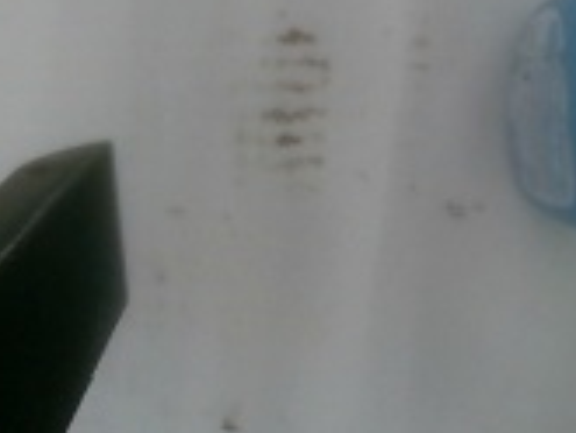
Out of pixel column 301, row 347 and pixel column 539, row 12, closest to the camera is pixel column 539, row 12.
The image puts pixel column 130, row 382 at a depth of 363 mm.
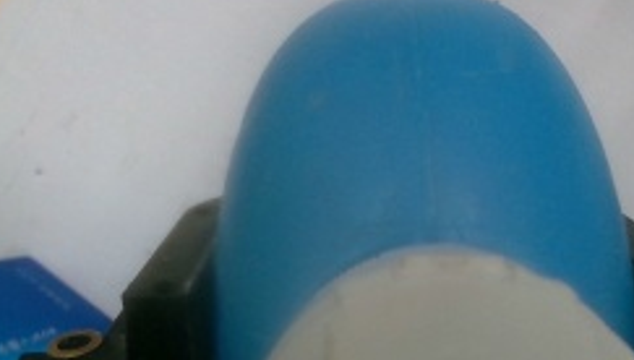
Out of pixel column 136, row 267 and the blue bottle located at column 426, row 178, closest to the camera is the blue bottle located at column 426, row 178.
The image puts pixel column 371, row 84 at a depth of 81 mm.
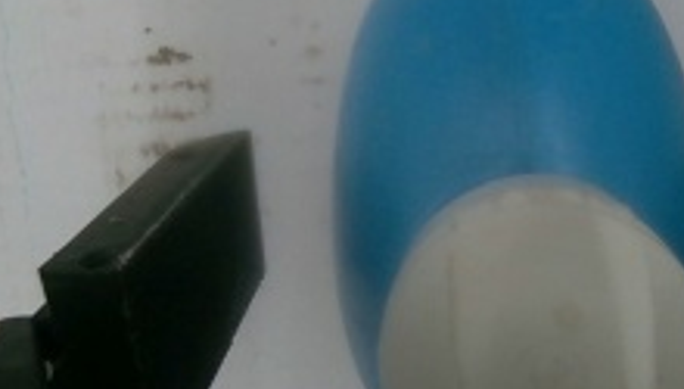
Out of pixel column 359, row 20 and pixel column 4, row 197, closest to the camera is pixel column 359, row 20.
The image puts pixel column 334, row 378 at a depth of 275 mm.
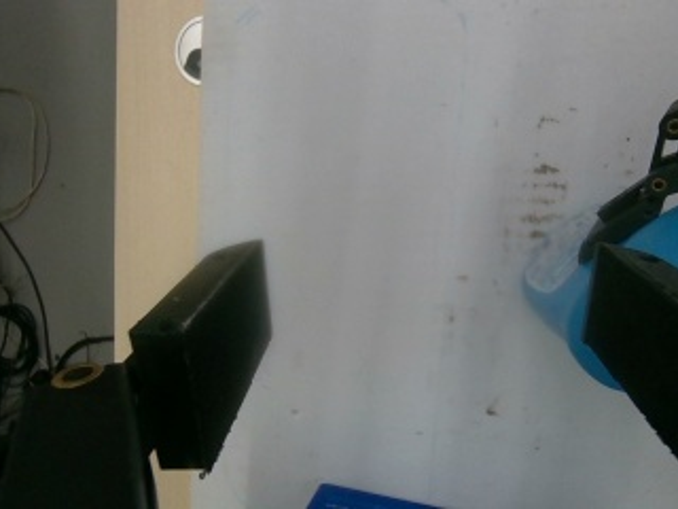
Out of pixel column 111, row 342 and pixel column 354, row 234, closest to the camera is pixel column 354, row 234.
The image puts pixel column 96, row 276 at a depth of 1231 mm.
